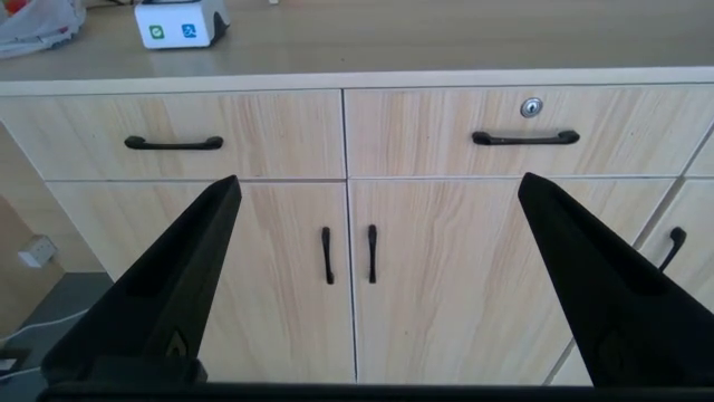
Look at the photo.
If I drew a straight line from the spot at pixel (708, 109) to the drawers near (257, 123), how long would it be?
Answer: 47 cm
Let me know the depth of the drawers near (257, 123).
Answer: 41 cm
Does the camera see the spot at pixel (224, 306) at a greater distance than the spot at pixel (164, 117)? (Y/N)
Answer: Y
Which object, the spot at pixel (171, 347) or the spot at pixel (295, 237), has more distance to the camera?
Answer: The spot at pixel (295, 237)
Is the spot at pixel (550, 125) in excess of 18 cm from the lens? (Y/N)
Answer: Y
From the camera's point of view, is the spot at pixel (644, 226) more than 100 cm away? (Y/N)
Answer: N
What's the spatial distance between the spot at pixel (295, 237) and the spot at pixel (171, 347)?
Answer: 45 cm
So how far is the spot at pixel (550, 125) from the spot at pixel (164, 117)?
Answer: 43 cm
